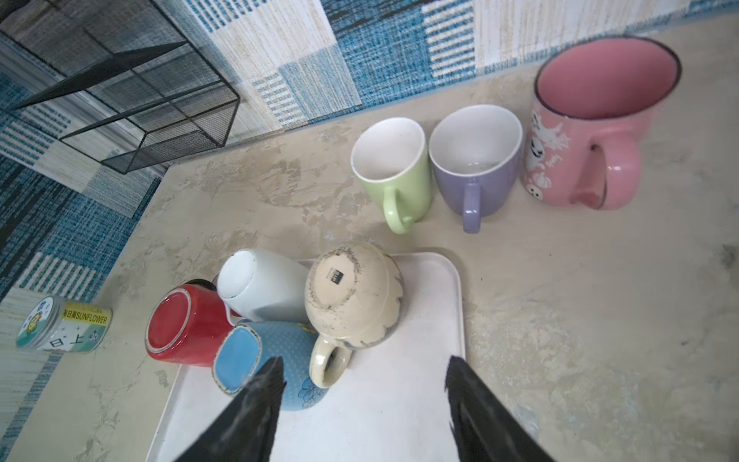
Which way the cream mug @ (355, 305) moves to reach the pink mug @ (601, 85), left or right in the image: right.
In this photo, the way the pink mug @ (601, 85) must go, left or right, to reach the purple mug @ (486, 180) is left.
The pink mug @ (601, 85), as compared with the green mug @ (393, 149), is found further to the right in the image.
The answer for where the purple mug @ (486, 180) is vertically in the image relative to the pink mug @ (601, 85) is down.
In the frame, the pink mug @ (601, 85) relative to the white tray @ (381, 416) is on the right.
In this shot, the vertical image direction of the white tray @ (381, 416) with respect to the green mug @ (393, 149) is down.
